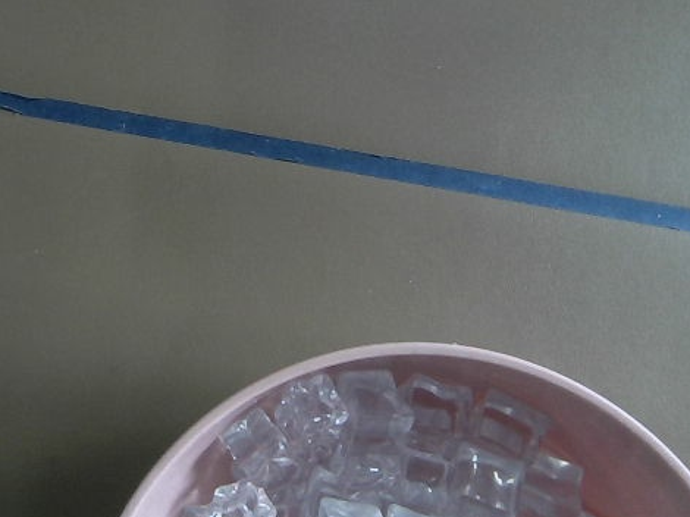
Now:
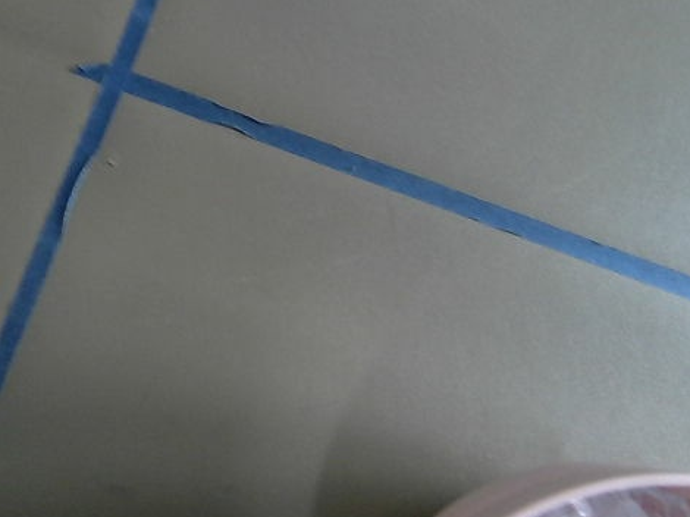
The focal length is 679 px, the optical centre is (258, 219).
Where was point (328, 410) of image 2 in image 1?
[136, 366]
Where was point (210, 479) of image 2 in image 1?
[31, 453]
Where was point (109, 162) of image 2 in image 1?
out of view
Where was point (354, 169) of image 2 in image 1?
[125, 126]
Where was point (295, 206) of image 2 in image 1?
[74, 172]
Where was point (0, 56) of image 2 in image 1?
out of view
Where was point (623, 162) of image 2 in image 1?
[390, 71]
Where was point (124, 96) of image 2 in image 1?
out of view
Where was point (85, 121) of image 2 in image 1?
out of view
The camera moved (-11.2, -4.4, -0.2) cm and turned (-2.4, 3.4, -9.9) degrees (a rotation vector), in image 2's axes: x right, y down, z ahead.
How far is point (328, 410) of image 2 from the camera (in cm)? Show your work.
Same point in image 1: (136, 366)
Lens distortion: small
Corrected for the turn = (136, 366) rotated by (2.4, -3.4, 9.9) degrees = (74, 312)
Shift in x = 74 - 328 = -254 px
Pixels from centre = 74 - 258 = -184 px
Depth = (focal length * move right - pixels from centre * move ahead) / shift = (679 * (-11.2) - (-184) * (-0.2)) / (-254) = (-7604.8 - 36.8) / (-254) = -7641.6 / (-254) = 30.1 cm
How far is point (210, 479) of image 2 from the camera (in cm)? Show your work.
Same point in image 1: (31, 453)
Lens distortion: small
Corrected for the turn = (31, 453) rotated by (2.4, -3.4, 9.9) degrees = (-47, 381)
Shift in x = -47 - 210 = -257 px
Pixels from centre = -47 - 258 = -305 px
Depth = (focal length * move right - pixels from centre * move ahead) / shift = (679 * (-11.2) - (-305) * (-0.2)) / (-257) = (-7604.8 - 61) / (-257) = -7665.8 / (-257) = 29.8 cm
